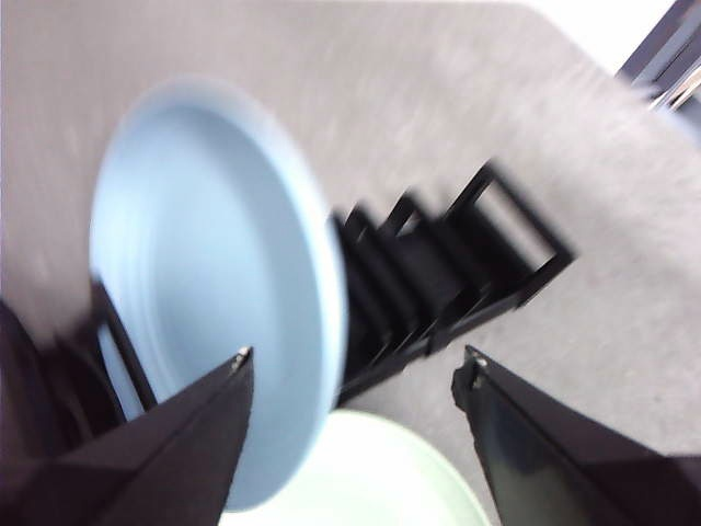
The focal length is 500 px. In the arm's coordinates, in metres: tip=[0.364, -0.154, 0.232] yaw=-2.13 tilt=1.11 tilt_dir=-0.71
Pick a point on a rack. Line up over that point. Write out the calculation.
Rack: pixel (460, 264)
Where the gripper would land: (286, 489)
Error right in the image ≈ 0.125 m
Error up in the image ≈ 0.187 m
Image right, in the arm's axes = (cos(yaw), sin(yaw)) = (cos(-2.13), sin(-2.13)) = (-0.531, -0.848)
Image up, in the arm's axes = (-sin(yaw), cos(yaw)) = (0.848, -0.531)
Move = error right × image right + error up × image up = 0.125 × (-0.531, -0.848) + 0.187 × (0.848, -0.531) = (0.092, -0.205) m
Goal = tip + move = (0.364, -0.154) + (0.092, -0.205) = (0.456, -0.359) m
Distance to move = √(0.092² + (-0.205)²) = 0.225 m
Lined up before moving (within 0.02 m)? 0.225 ≥ 0.02, so no
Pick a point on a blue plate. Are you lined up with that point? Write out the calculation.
Blue plate: pixel (209, 275)
Where the gripper would land: (286, 489)
Error right in the image ≈ -0.051 m
Error up in the image ≈ 0.114 m
Image right, in the arm's axes = (cos(yaw), sin(yaw)) = (cos(-2.13), sin(-2.13)) = (-0.531, -0.848)
Image up, in the arm's axes = (-sin(yaw), cos(yaw)) = (0.848, -0.531)
Move = error right × image right + error up × image up = -0.051 × (-0.531, -0.848) + 0.114 × (0.848, -0.531) = (0.124, -0.017) m
Goal = tip + move = (0.364, -0.154) + (0.124, -0.017) = (0.488, -0.171) m
Distance to move = √(0.124² + (-0.017)²) = 0.125 m
Lined up (within 0.02 m)? 0.125 ≥ 0.02, so no
